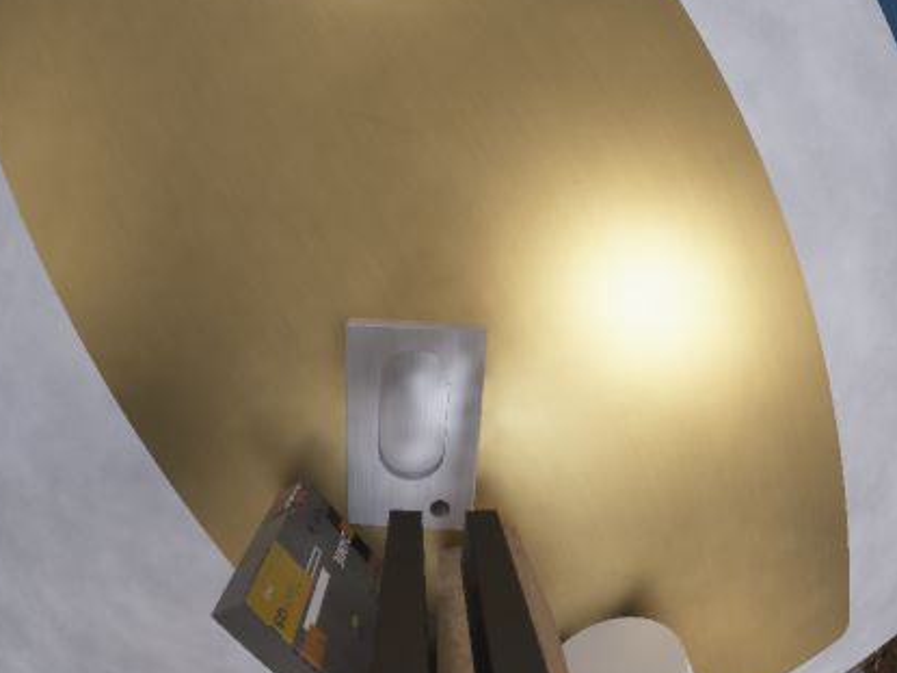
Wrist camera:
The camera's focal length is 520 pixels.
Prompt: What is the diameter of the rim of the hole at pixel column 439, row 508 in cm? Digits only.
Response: 0.7

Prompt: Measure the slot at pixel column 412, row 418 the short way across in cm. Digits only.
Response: 2.1

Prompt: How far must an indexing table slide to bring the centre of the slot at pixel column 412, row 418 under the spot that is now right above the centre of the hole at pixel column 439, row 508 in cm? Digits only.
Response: 3.4

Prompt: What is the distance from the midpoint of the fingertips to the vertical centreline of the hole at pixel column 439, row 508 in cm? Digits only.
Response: 1.3

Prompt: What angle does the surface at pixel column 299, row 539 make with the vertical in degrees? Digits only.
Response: 0

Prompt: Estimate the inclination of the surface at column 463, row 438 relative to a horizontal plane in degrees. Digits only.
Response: 0

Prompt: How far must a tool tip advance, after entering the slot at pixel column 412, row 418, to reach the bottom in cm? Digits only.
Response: 0.5

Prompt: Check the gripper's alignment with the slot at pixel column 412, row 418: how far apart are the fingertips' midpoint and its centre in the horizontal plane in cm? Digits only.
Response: 2.2

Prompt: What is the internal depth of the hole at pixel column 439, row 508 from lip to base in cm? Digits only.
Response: 0.7

